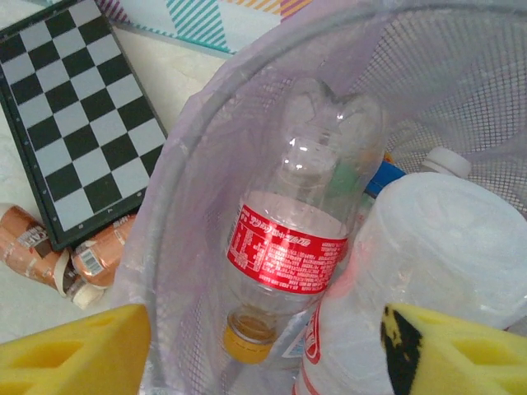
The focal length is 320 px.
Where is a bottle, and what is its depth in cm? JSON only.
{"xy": [440, 246], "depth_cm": 11.0}
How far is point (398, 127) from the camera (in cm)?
25.5
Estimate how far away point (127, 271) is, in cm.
12.3
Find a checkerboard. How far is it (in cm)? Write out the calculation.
Location: (88, 135)
Endpoints: (16, 142), (143, 95)
Span in pixels = sqrt((143 - 16)**2 + (142 - 95)**2) = 135 px
Actual span ~ 17.9 cm
Depth = focal length * actual span / span in pixels = 320 * 17.9 / 135 = 42.4 cm
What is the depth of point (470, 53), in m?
0.17
